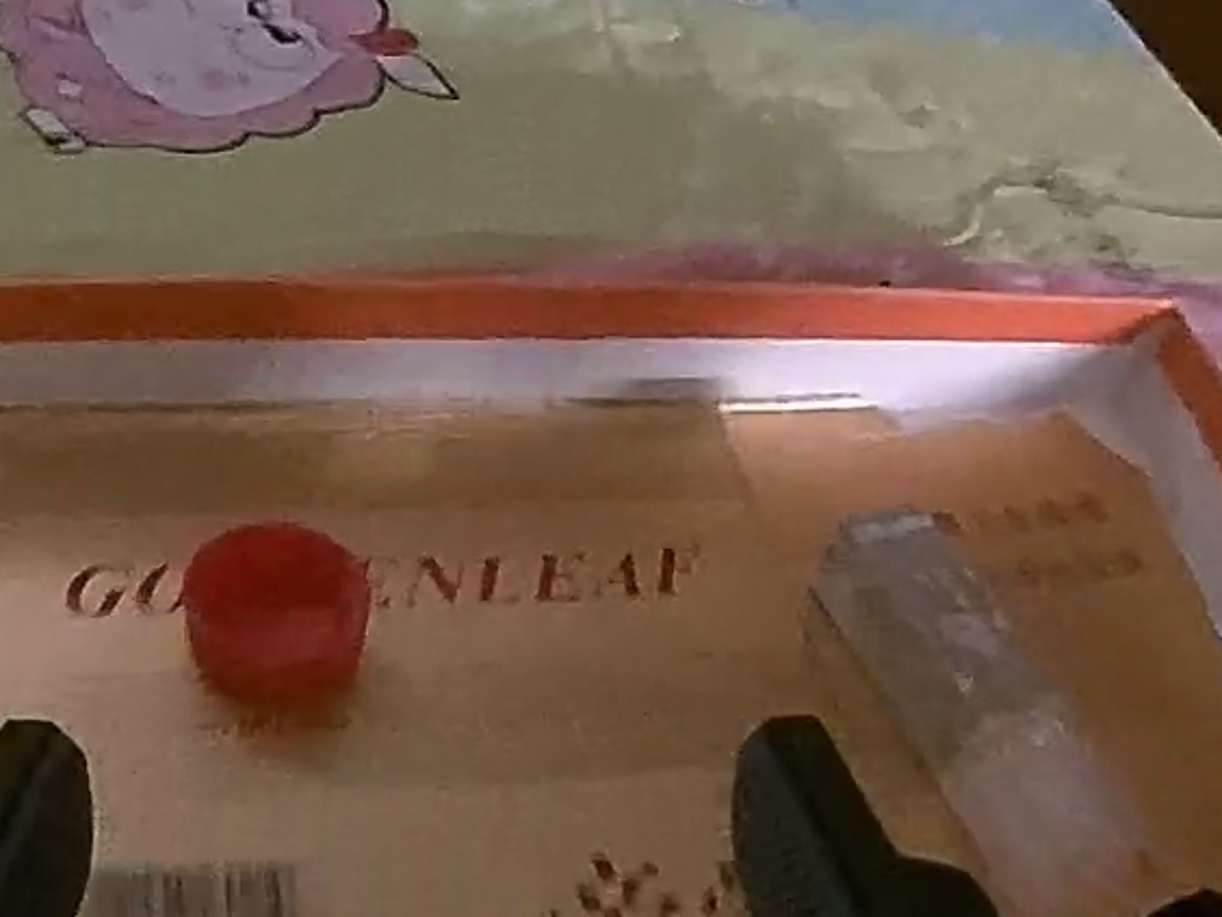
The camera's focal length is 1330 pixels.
width of the red cap? A rough figure will do. Spell it out.
Three centimetres.
